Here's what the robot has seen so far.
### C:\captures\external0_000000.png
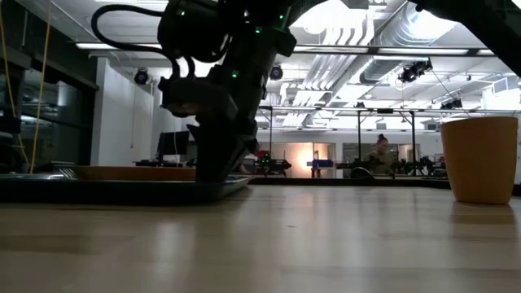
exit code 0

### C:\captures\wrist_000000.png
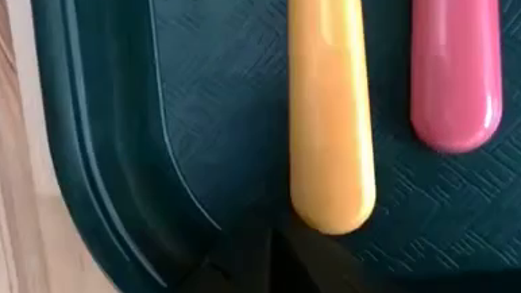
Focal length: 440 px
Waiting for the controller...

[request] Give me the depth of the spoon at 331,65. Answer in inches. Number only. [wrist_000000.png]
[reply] 3.9
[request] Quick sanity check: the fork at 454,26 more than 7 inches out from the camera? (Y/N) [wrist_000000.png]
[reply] N
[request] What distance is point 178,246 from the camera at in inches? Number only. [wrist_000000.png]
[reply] 3.9
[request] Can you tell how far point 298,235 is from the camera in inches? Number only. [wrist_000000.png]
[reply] 3.4
